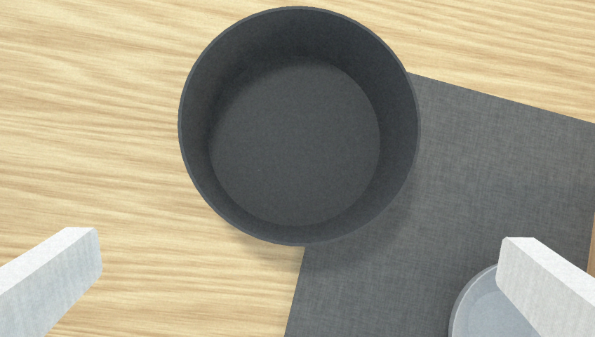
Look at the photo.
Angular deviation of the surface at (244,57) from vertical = 7°
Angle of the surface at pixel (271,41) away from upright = 7°
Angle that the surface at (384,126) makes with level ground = 82°
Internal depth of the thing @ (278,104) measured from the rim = 61mm
